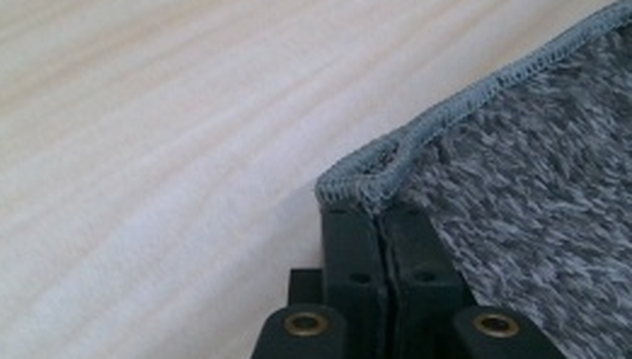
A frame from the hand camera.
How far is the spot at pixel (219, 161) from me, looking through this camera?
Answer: 144 millimeters.
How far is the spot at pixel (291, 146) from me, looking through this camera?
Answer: 148 millimeters.
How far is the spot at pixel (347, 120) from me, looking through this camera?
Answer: 153 millimeters.
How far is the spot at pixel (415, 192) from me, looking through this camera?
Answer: 126 millimeters.
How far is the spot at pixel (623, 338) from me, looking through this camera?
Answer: 111 millimeters.
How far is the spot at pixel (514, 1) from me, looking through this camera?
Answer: 178 millimeters.
